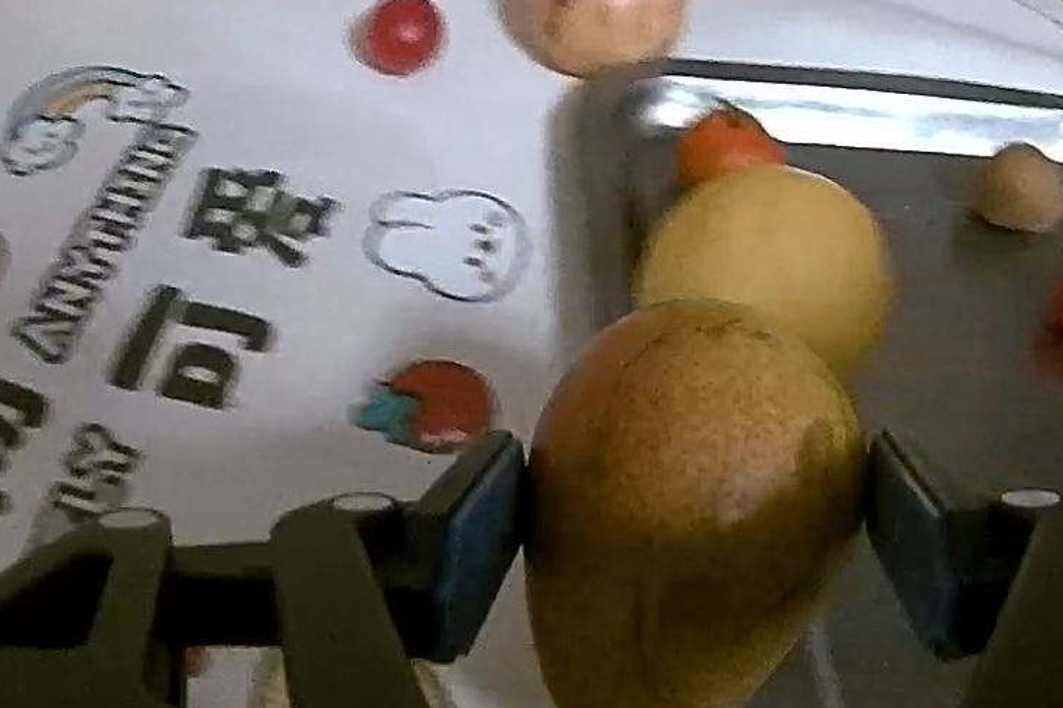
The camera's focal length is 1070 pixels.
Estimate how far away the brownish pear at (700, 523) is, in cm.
15.0
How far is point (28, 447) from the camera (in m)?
0.187
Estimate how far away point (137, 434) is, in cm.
20.0
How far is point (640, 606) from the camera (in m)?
0.134
